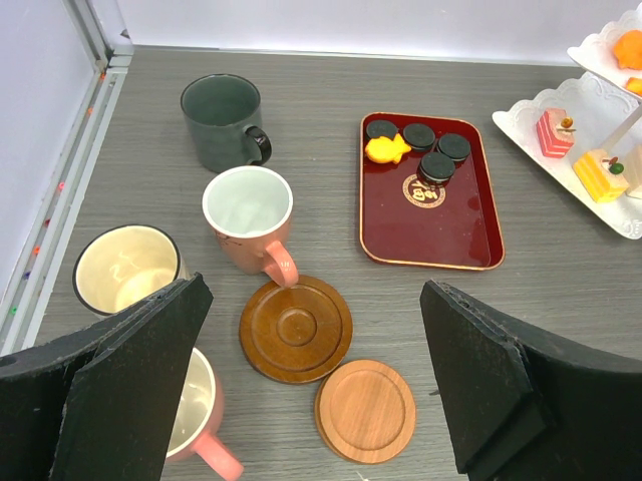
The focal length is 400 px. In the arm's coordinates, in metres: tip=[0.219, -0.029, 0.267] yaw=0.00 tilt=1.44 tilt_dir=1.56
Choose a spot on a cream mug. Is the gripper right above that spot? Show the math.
Cream mug: at (130, 261)
Going straight down, the gripper lands at: (300, 408)
Gap right in the picture ≈ -0.166 m
Gap up in the picture ≈ 0.124 m
Picture right, in the arm's axes = (cos(yaw), sin(yaw)) = (cos(0.00), sin(0.00)) = (1.000, 0.000)
Picture up, in the arm's axes = (-sin(yaw), cos(yaw)) = (0.000, 1.000)
Move = gap right * picture right + gap up * picture up = -0.166 * (1.000, 0.000) + 0.124 * (0.000, 1.000) = (-0.166, 0.124) m
Target = tip + move = (0.219, -0.029) + (-0.166, 0.124) = (0.053, 0.095) m
Length of the move = sqrt((-0.166)^2 + 0.124^2) = 0.207 m
Lined up (within 0.02 m)? 0.207 >= 0.02, so no
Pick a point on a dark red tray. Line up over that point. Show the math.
Dark red tray: at (448, 229)
Going straight down, the gripper lands at: (300, 408)
Gap right in the picture ≈ 0.176 m
Gap up in the picture ≈ 0.201 m
Picture right, in the arm's axes = (cos(yaw), sin(yaw)) = (cos(0.00), sin(0.00)) = (1.000, 0.000)
Picture up, in the arm's axes = (-sin(yaw), cos(yaw)) = (0.000, 1.000)
Move = gap right * picture right + gap up * picture up = 0.176 * (1.000, 0.000) + 0.201 * (0.000, 1.000) = (0.176, 0.201) m
Target = tip + move = (0.219, -0.029) + (0.176, 0.201) = (0.395, 0.172) m
Length of the move = sqrt(0.176^2 + 0.201^2) = 0.267 m
Already lined up (within 0.02 m)? 0.267 >= 0.02, so no
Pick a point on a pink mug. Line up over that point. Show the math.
Pink mug: at (248, 197)
Going straight down, the gripper lands at: (300, 408)
Gap right in the picture ≈ -0.058 m
Gap up in the picture ≈ 0.190 m
Picture right, in the arm's axes = (cos(yaw), sin(yaw)) = (cos(0.00), sin(0.00)) = (1.000, 0.000)
Picture up, in the arm's axes = (-sin(yaw), cos(yaw)) = (0.000, 1.000)
Move = gap right * picture right + gap up * picture up = -0.058 * (1.000, 0.000) + 0.190 * (0.000, 1.000) = (-0.058, 0.190) m
Target = tip + move = (0.219, -0.029) + (-0.058, 0.190) = (0.161, 0.161) m
Length of the move = sqrt((-0.058)^2 + 0.190^2) = 0.199 m
Already lined up (within 0.02 m)? 0.199 >= 0.02, so no
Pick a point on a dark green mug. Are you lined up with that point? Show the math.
Dark green mug: at (222, 102)
Going straight down, the gripper lands at: (300, 408)
Gap right in the picture ≈ -0.104 m
Gap up in the picture ≈ 0.345 m
Picture right, in the arm's axes = (cos(yaw), sin(yaw)) = (cos(0.00), sin(0.00)) = (1.000, 0.000)
Picture up, in the arm's axes = (-sin(yaw), cos(yaw)) = (0.000, 1.000)
Move = gap right * picture right + gap up * picture up = -0.104 * (1.000, 0.000) + 0.345 * (0.000, 1.000) = (-0.104, 0.345) m
Target = tip + move = (0.219, -0.029) + (-0.104, 0.345) = (0.115, 0.316) m
Length of the move = sqrt((-0.104)^2 + 0.345^2) = 0.360 m
Lined up (within 0.02 m)? 0.360 >= 0.02, so no
